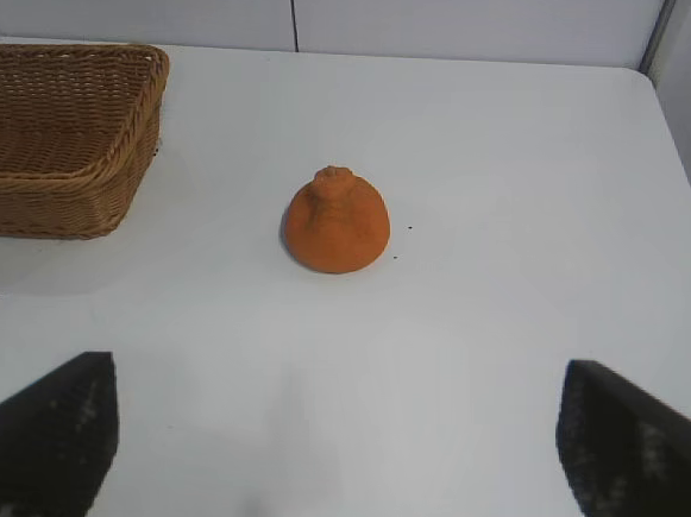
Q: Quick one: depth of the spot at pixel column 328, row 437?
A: 15 in.
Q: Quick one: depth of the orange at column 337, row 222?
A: 18 in.
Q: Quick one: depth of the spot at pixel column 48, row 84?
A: 22 in.
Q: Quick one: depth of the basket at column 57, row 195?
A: 17 in.
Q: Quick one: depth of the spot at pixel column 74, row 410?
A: 4 in.
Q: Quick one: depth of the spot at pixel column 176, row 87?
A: 25 in.
